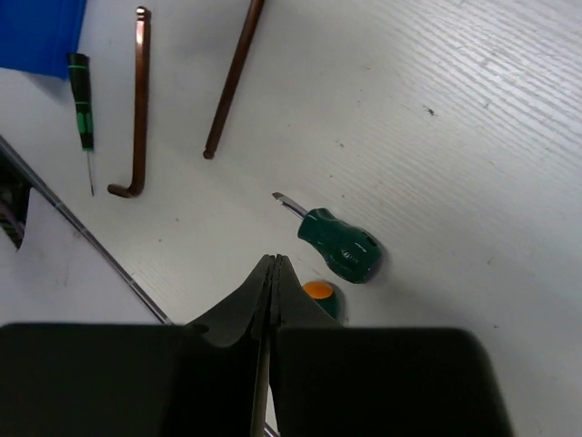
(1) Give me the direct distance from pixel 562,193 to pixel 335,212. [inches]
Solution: Best guess: 5.3 inches.
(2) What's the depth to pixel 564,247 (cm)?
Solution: 19.6 centimeters.
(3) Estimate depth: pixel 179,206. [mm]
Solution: Looks like 337 millimeters.
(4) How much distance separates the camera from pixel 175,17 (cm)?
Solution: About 30.4 centimeters from the camera.
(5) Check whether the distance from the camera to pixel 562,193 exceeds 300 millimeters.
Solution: No
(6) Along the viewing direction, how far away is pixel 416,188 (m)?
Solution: Pixel 416,188 sits about 0.230 meters away.
